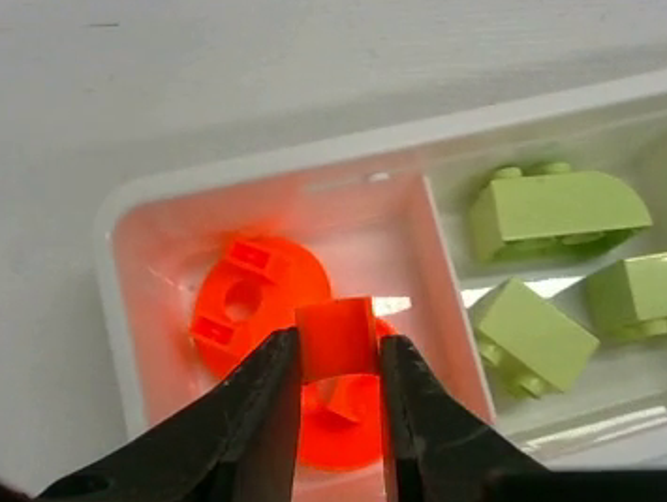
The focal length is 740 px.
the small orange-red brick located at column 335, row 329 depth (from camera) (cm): 14.4
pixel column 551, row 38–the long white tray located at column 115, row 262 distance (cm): 18.0
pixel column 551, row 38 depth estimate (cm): 27.0
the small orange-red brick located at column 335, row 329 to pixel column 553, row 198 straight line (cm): 10.1
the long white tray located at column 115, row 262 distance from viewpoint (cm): 18.1
